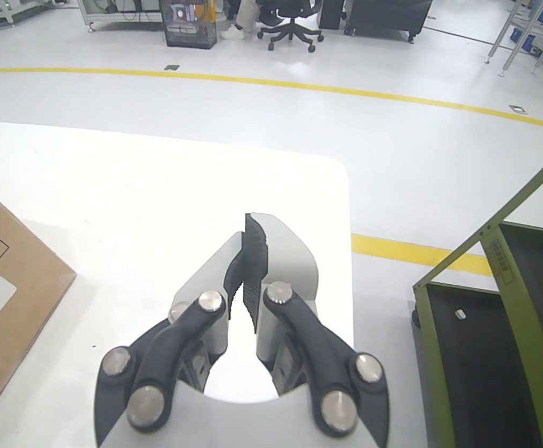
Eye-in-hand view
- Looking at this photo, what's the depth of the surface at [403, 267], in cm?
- Estimated at 105.8 centimeters.
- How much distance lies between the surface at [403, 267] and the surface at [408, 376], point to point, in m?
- The distance is about 0.415 meters.
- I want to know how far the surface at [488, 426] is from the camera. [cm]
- About 59.5 centimeters from the camera.
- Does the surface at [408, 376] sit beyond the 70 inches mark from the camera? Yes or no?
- no
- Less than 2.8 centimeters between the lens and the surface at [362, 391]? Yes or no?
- no
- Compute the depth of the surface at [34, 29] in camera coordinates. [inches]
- 116.3 inches.
